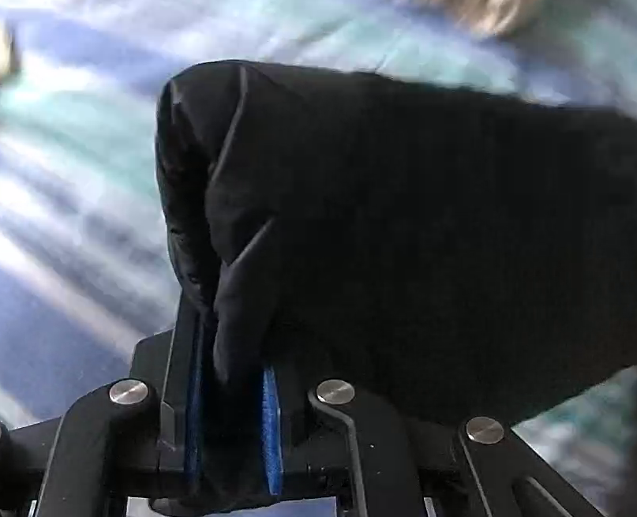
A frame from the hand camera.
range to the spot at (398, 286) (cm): 12
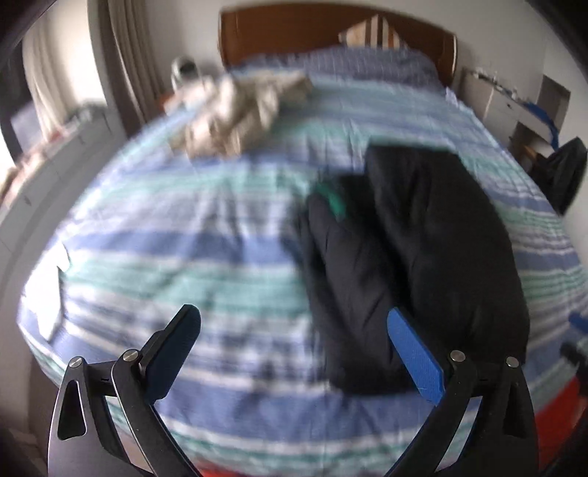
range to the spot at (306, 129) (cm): 52
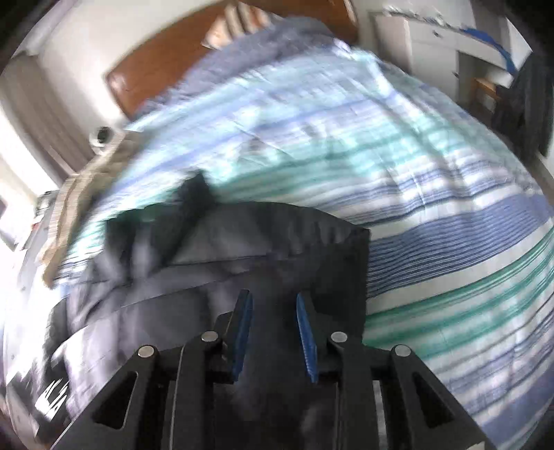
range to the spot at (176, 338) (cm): 13
